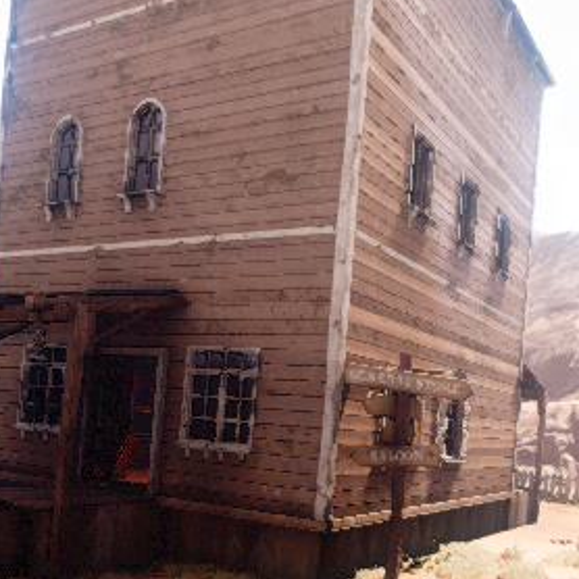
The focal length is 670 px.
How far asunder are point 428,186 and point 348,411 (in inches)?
173

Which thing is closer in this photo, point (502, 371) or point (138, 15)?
point (138, 15)

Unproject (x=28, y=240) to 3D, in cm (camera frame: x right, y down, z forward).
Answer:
(-462, -73, 1369)

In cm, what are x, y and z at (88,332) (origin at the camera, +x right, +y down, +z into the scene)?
(-258, 65, 956)

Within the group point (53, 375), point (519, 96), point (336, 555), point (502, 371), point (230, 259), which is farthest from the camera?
point (519, 96)

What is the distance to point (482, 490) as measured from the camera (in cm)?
1326

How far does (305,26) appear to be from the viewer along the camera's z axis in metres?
10.6

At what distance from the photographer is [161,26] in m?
12.5

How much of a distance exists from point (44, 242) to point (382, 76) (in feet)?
22.5

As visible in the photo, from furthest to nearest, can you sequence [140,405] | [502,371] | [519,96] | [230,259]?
[140,405] > [519,96] > [502,371] > [230,259]

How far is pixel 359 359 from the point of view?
9538 mm

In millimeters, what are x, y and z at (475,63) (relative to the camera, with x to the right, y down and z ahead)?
(3628, -4226, 13261)

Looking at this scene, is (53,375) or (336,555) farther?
(53,375)

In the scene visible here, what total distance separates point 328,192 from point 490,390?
6.43m

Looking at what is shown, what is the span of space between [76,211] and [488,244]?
7.75 m

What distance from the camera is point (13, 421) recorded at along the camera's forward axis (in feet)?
42.8

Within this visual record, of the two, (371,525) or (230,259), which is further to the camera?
(230,259)

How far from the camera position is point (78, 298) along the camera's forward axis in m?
9.65

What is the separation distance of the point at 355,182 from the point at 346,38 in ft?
6.70

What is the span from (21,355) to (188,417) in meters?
4.23

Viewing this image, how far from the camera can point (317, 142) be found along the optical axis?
10.0 meters

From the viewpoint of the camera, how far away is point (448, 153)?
12.2 metres

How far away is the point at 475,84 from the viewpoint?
13204 mm
